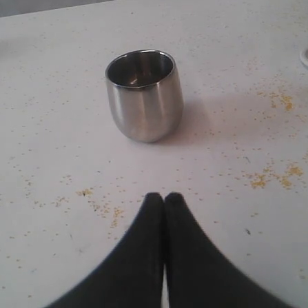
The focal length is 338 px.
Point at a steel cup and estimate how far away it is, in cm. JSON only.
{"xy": [144, 94], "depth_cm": 30.4}
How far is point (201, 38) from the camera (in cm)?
51.2
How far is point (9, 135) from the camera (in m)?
0.389
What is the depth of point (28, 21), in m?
0.645
